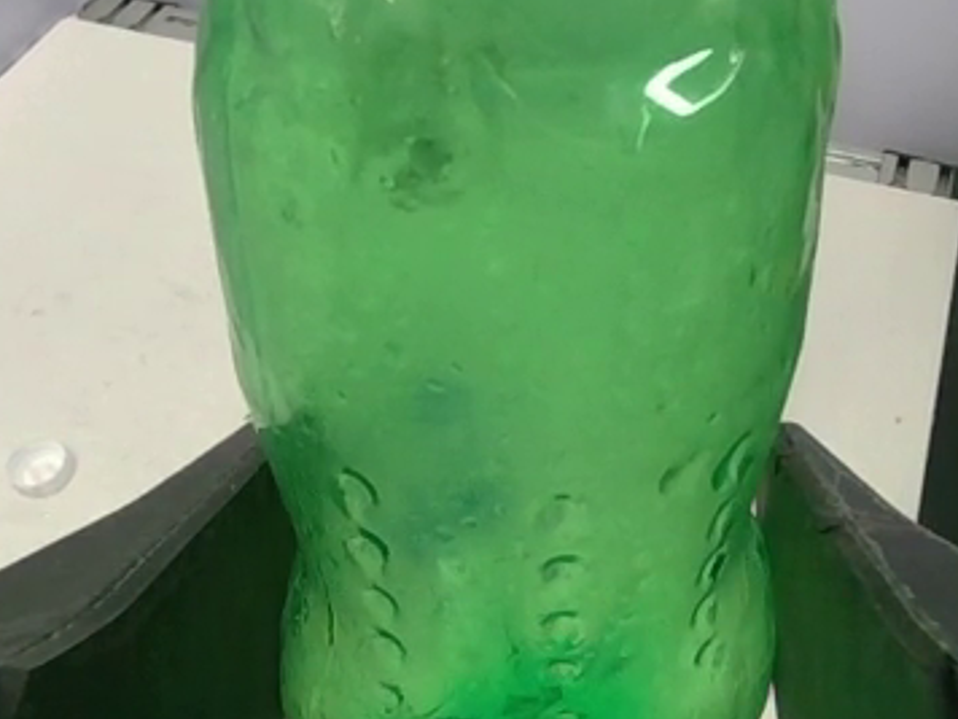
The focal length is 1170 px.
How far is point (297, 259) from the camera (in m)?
0.10
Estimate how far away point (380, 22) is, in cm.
8.3
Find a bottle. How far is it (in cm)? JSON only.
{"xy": [515, 60], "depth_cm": 8.5}
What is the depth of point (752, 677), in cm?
12.6
